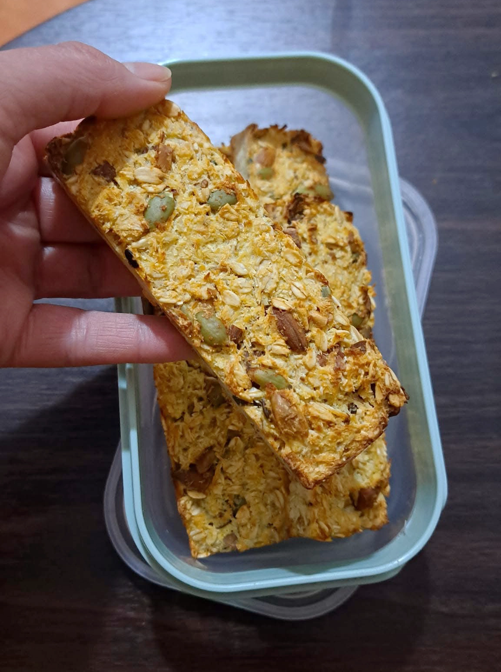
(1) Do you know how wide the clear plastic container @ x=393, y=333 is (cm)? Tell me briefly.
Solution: Somewhere near 10 centimetres.
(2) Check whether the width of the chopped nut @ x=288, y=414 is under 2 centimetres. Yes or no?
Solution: Yes
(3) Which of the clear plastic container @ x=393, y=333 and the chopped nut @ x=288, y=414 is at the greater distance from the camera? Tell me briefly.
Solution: Farther: the clear plastic container
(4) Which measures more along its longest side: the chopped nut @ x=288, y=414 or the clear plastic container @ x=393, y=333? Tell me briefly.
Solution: Looks like the clear plastic container.
